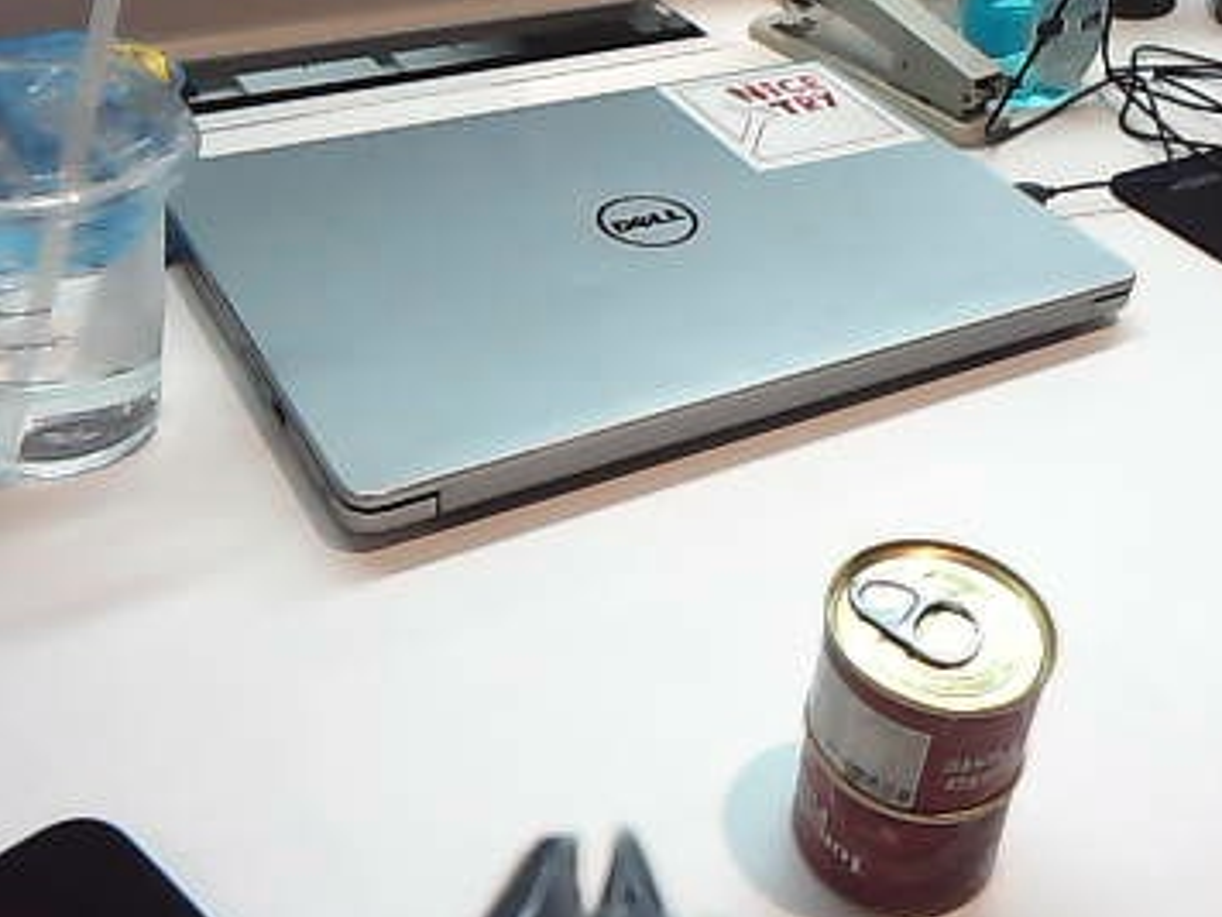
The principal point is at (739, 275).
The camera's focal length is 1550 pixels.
Relative to the camera, where is the gold lid? Axes are x forward, y right, z down; units are centimetres. [36.5, 4.4, 8.0]
